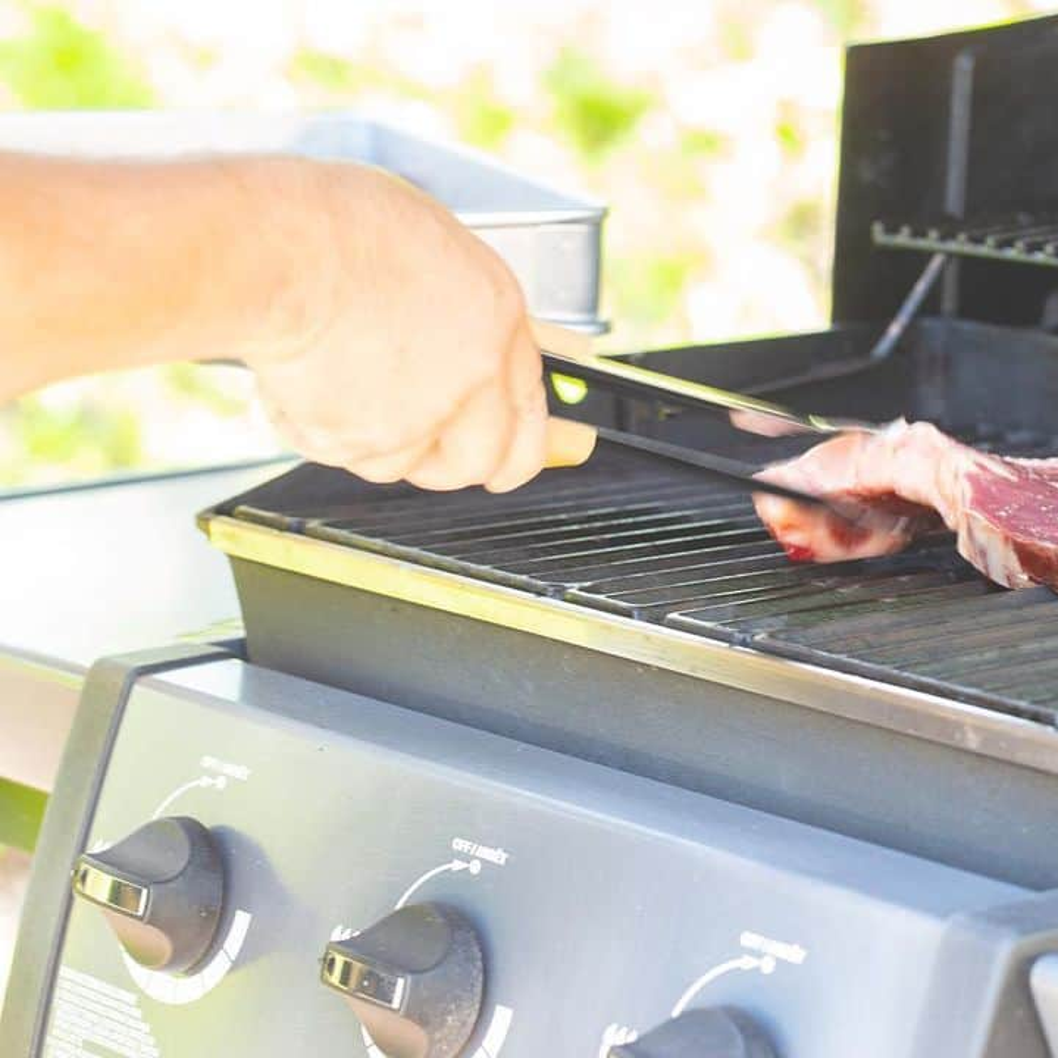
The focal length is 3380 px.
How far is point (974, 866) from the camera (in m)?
1.147
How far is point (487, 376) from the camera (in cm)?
117.4
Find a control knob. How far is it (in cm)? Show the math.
Position in the image: (159, 892)
Opposite edges: (127, 836), (199, 961)
Span in pixels = √((199 − 127)² + (961 − 836)²) = 144 px
Actual span ≈ 5.3 cm
Depth = focal length × actual span / span in pixels = 3380 × 5.3 / 144 = 124.4 cm
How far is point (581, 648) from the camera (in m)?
1.247
